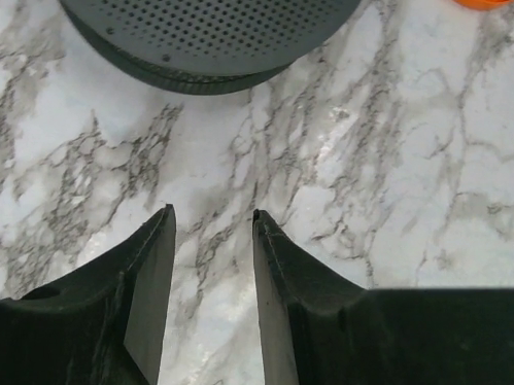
[request] Looking at this photo, what's the depth of the perforated outer flange?
[reply] 206 mm
[request] How far do the fingertips need to slide left or right to match up with the perforated outer flange?
[reply] Left 12 mm
